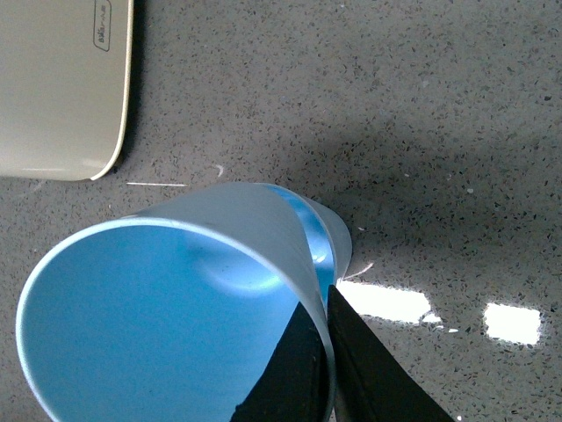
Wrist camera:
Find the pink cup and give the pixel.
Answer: pink cup not visible
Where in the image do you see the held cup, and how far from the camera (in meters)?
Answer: (168, 308), 0.143 m
